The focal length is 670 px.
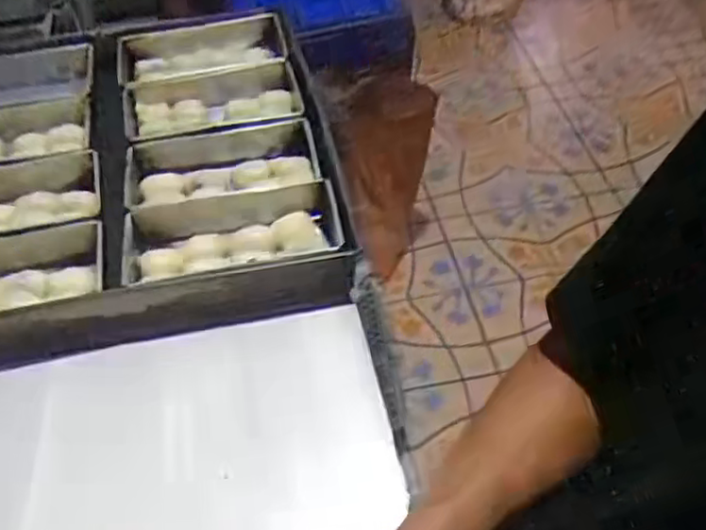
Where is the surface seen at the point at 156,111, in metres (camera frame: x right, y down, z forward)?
(-0.236, -0.184, 0.799)

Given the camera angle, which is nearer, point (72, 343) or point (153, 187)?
point (72, 343)

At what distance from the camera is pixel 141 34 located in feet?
2.736

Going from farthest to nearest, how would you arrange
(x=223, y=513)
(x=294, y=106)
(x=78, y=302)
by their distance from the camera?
(x=294, y=106) > (x=223, y=513) > (x=78, y=302)

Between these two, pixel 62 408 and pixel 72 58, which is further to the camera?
pixel 72 58

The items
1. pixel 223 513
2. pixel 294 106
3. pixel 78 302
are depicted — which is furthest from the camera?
pixel 294 106

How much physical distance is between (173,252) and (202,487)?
23.0 centimetres

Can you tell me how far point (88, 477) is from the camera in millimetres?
616

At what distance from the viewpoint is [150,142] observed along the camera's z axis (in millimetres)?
723

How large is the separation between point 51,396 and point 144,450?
0.328 feet

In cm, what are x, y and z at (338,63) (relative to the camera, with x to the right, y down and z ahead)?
(-1.5, -19.9, 67.6)

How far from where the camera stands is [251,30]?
889 mm

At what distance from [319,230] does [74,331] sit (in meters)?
0.256

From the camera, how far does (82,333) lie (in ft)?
1.944

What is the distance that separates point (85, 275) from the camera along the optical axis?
63.7cm

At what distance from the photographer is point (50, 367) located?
0.598 metres

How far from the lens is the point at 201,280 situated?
59.3cm

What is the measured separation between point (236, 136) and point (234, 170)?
42mm

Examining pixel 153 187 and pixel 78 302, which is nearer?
pixel 78 302

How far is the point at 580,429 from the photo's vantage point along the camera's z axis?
0.418m

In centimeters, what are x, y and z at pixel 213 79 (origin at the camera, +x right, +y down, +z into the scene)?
(-17.1, -22.7, 82.3)

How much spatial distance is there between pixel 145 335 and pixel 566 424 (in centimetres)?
37.4

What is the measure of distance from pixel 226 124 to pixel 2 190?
257 millimetres
